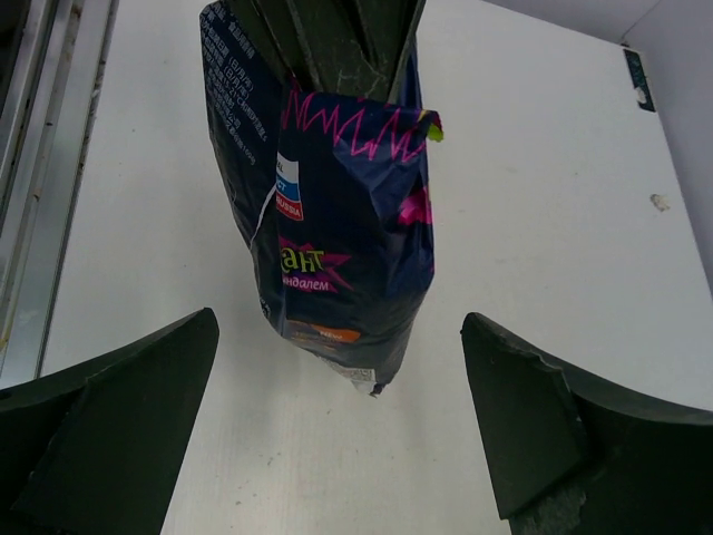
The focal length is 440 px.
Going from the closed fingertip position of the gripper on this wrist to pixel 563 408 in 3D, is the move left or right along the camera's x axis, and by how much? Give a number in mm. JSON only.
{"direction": "right", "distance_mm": 44}

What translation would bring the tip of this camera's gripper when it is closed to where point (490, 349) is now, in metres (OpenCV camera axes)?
(0.043, 0.004, -0.029)

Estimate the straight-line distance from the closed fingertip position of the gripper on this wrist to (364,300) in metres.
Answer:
0.012

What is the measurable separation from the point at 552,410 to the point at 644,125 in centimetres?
68.9

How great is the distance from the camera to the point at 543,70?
0.575m

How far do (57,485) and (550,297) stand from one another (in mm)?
460

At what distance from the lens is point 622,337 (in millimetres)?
471

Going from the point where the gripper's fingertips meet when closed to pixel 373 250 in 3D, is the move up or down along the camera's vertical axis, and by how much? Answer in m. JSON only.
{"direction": "up", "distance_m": 0.024}

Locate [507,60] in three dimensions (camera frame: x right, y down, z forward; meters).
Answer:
(0.194, -0.275, 0.557)

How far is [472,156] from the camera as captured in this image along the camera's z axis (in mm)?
483

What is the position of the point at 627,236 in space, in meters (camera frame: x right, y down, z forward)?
(0.330, -0.045, 0.527)

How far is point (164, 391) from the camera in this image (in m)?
0.111

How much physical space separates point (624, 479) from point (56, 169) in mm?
407

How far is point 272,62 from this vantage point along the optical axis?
136 mm

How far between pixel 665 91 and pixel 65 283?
783 millimetres

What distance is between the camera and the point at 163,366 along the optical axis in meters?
0.110

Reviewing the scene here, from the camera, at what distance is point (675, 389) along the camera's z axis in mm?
473

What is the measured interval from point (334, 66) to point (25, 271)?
0.300 m

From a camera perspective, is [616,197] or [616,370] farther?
[616,197]

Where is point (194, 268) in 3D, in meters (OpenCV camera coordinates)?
(-0.129, -0.005, 0.345)

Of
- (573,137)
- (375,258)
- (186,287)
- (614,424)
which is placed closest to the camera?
(614,424)

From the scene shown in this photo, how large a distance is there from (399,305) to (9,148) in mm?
353

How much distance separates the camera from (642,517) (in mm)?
62

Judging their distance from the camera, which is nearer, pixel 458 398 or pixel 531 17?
pixel 458 398

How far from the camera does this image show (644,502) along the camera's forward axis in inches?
2.39

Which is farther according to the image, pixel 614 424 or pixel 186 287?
pixel 186 287

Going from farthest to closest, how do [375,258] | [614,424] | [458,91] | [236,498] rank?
[458,91] > [236,498] > [375,258] > [614,424]
